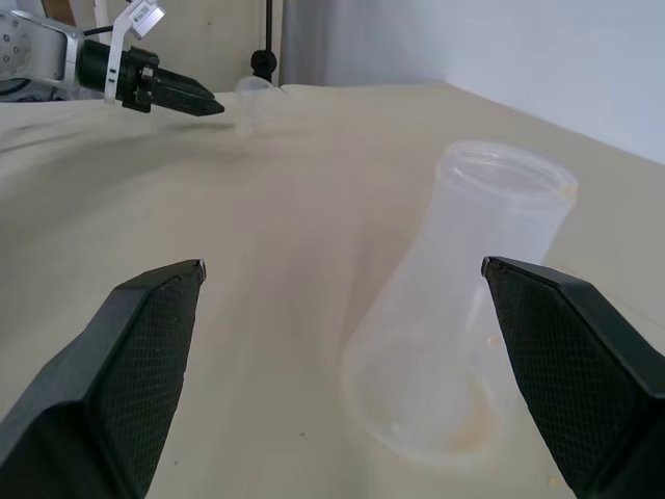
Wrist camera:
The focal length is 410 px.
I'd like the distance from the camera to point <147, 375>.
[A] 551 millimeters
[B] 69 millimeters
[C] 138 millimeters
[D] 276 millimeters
B
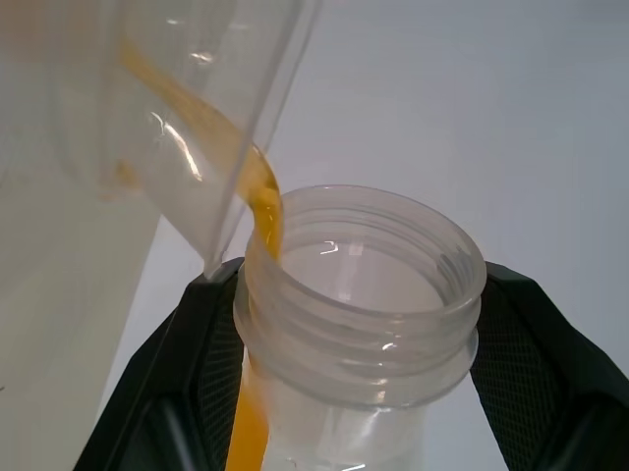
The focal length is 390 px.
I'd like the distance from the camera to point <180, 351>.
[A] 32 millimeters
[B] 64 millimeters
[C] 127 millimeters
B
